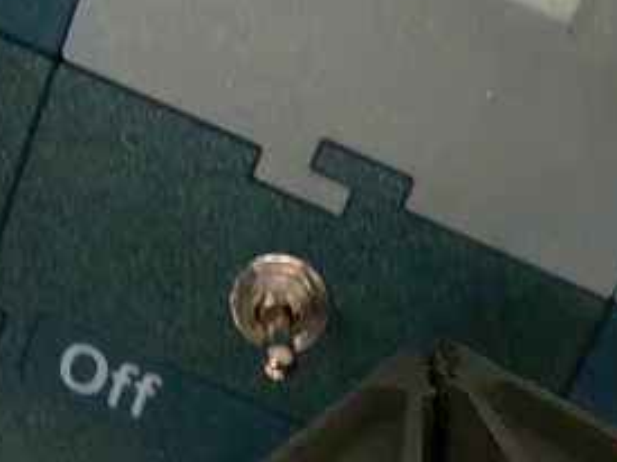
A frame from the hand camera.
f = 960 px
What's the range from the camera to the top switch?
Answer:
15.9 centimetres
